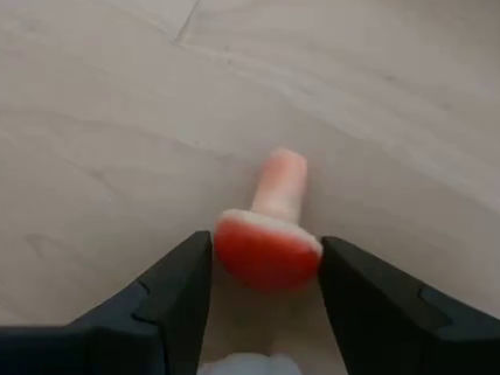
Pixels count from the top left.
Measured from the fingertips, the red mushroom at pixel <266, 238> is 1.7 cm away.
